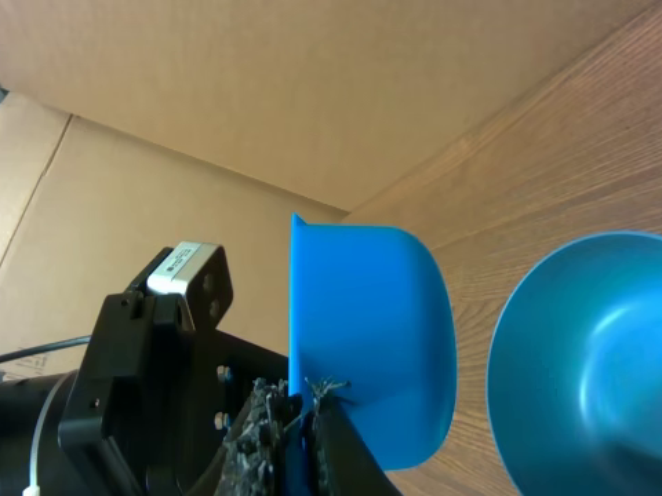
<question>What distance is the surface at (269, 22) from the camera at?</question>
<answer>Approximately 0.501m</answer>
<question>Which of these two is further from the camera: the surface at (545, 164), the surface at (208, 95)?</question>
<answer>The surface at (208, 95)</answer>
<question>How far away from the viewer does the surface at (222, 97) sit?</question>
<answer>Approximately 0.647m</answer>
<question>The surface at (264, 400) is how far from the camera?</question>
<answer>Approximately 0.082m</answer>
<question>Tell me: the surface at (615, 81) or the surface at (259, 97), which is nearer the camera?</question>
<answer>The surface at (615, 81)</answer>
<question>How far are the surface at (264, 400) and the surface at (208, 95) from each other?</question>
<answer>Approximately 0.644m</answer>
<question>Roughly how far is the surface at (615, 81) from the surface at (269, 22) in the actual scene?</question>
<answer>Approximately 0.354m</answer>
